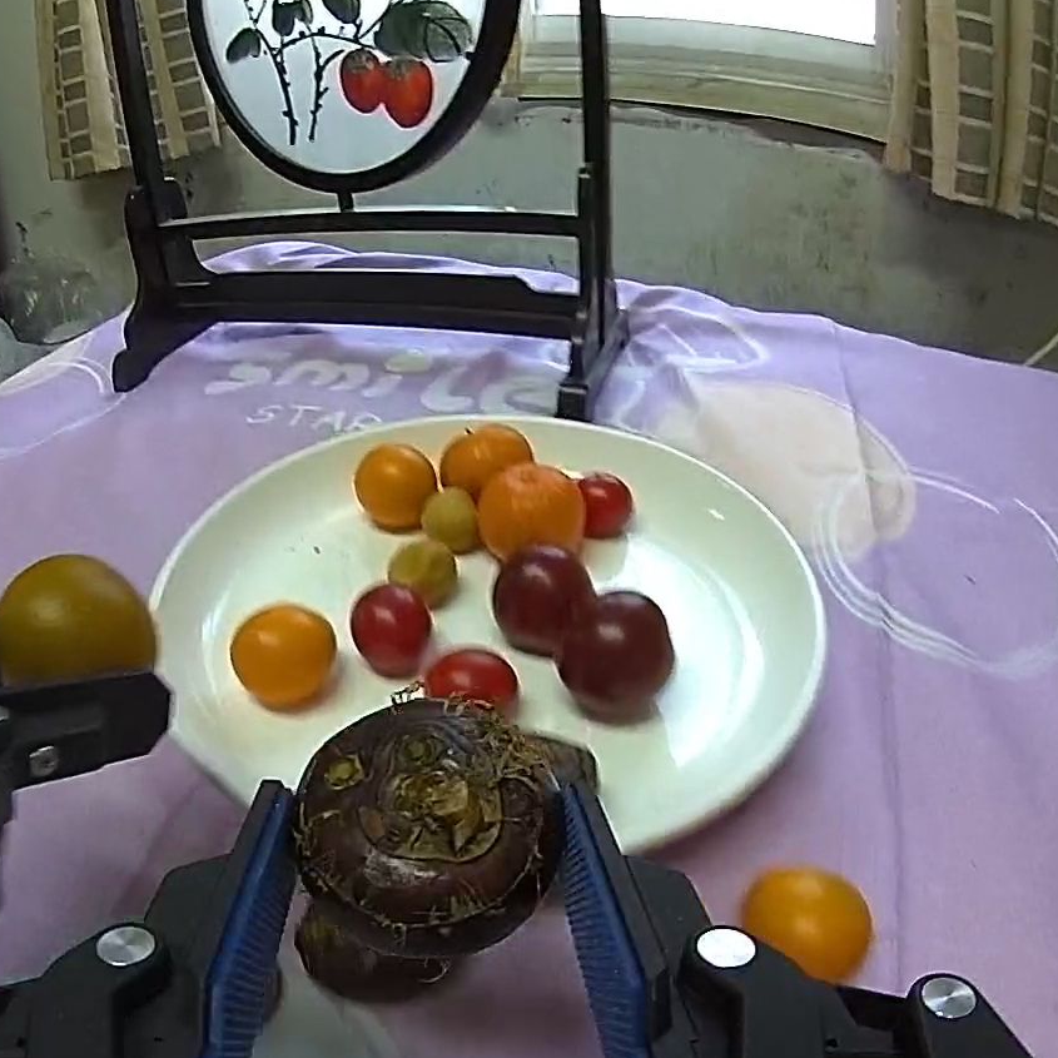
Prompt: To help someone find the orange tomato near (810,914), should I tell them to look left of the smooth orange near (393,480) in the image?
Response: no

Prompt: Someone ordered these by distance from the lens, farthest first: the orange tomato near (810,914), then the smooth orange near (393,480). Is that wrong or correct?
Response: wrong

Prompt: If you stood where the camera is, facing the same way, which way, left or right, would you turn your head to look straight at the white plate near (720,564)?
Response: right

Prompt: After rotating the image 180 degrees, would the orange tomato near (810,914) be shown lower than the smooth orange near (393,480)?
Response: no

